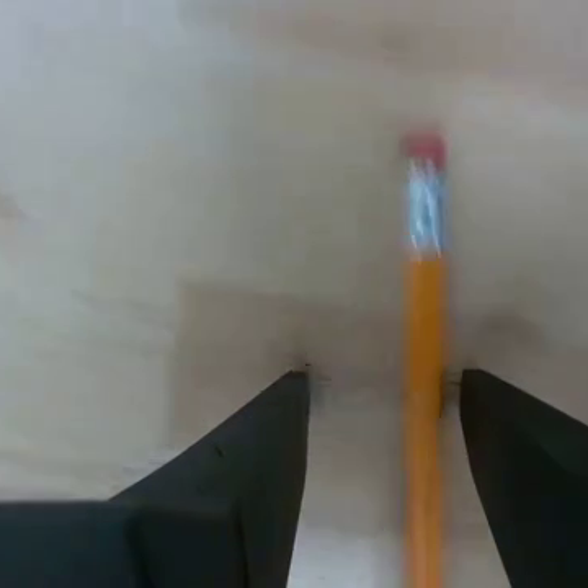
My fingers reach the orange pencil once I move 1 centimeter to the right, 5 centimeters up and 0 centimeters forward.
